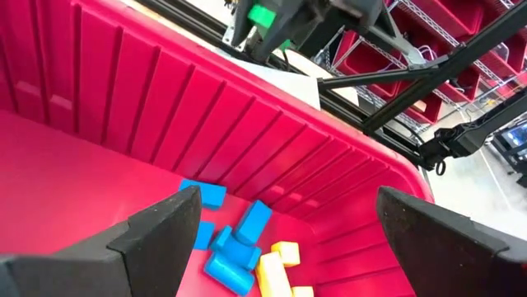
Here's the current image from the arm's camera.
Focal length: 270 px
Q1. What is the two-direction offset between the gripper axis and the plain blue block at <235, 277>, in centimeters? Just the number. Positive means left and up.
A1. +4.9, -20.6

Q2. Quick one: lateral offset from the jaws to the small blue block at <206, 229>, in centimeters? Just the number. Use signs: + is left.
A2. +9.0

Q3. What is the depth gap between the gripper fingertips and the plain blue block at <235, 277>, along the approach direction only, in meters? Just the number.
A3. 0.161

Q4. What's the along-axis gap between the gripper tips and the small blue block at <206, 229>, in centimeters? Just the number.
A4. 20.1

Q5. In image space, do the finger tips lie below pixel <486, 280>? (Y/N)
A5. N

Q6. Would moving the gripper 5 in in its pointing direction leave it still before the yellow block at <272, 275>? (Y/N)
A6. Y

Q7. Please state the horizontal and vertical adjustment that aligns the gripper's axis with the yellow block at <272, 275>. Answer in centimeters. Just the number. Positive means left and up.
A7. +0.2, -22.5

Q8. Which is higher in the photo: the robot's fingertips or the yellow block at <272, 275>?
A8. the robot's fingertips

